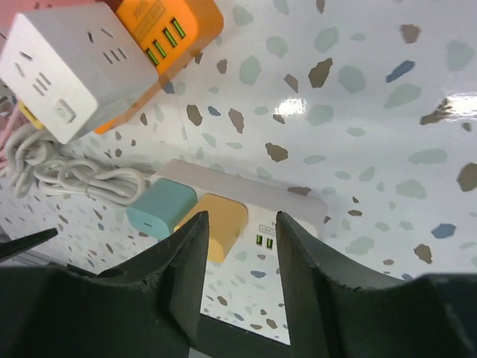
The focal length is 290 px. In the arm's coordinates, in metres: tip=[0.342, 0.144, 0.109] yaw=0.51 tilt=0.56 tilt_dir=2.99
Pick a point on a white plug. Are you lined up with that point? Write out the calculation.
White plug: pixel (73, 63)
Spot straight below the gripper: (299, 148)
Error right in the picture ≈ -0.105 m
Error up in the picture ≈ 0.067 m
Picture right, in the arm's axes = (cos(yaw), sin(yaw)) = (cos(0.51), sin(0.51)) = (0.873, 0.488)
Picture up, in the arm's axes = (-sin(yaw), cos(yaw)) = (-0.488, 0.873)
Move = error right × picture right + error up × picture up = -0.105 × (0.873, 0.488) + 0.067 × (-0.488, 0.873) = (-0.124, 0.007) m
Target = tip + move = (0.342, 0.144) + (-0.124, 0.007) = (0.218, 0.151) m
Distance to move = √((-0.124)² + 0.007²) = 0.124 m
Lined up (within 0.02 m)? 0.124 ≥ 0.02, so no
